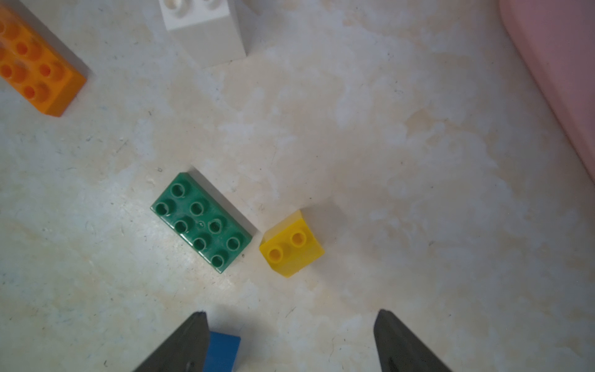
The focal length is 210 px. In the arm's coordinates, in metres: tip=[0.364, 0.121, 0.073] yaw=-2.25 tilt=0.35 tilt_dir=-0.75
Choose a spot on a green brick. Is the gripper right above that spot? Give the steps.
Green brick: at (187, 208)
Where the gripper would land: (293, 270)
Offset right in the image ≈ -0.072 m
Offset up in the image ≈ 0.036 m
Image right, in the arm's axes = (cos(yaw), sin(yaw)) = (cos(-2.25), sin(-2.25)) = (-0.628, -0.778)
Image up, in the arm's axes = (-sin(yaw), cos(yaw)) = (0.778, -0.628)
Move = offset right · image right + offset up · image up = -0.072 · (-0.628, -0.778) + 0.036 · (0.778, -0.628) = (0.073, 0.033) m
New position = tip + move = (0.364, 0.121) + (0.073, 0.033) = (0.437, 0.154) m
Length of the move = √(0.073² + 0.033²) = 0.080 m
Lined up (within 0.02 m)? 0.080 ≥ 0.02, so no
